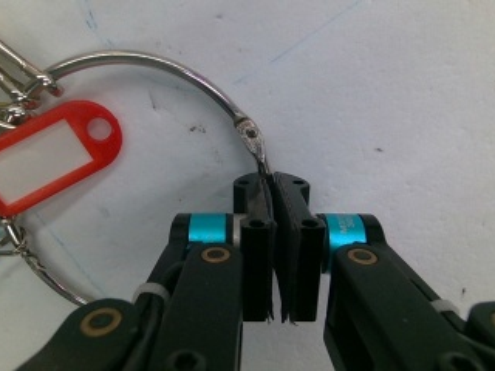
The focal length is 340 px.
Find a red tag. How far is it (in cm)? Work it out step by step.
Location: (13, 172)
Opposite edges: (21, 126), (55, 192)
Apparent size = sqrt((55 - 21)**2 + (192 - 126)**2) = 74 px
Physical size ~ 2.1 cm
Depth = focal length * physical size / apparent size = 340 * 2.1 / 74 = 9.6 cm
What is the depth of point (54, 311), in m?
0.118
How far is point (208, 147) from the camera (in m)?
0.104
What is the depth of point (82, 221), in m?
0.110
